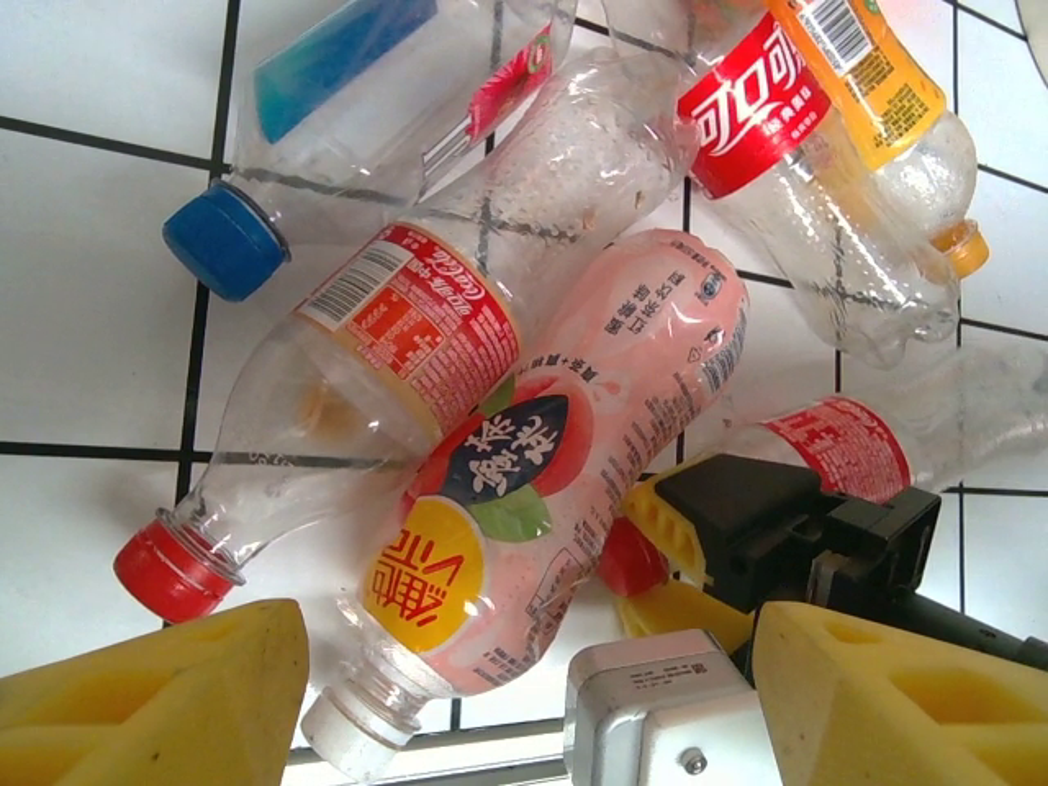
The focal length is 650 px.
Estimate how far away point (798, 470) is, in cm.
22.0
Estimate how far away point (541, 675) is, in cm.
26.1
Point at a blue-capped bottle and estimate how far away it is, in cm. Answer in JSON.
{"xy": [354, 118], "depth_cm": 24.5}
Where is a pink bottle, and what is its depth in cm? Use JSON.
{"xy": [511, 506], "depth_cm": 19.5}
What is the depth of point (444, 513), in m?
0.196
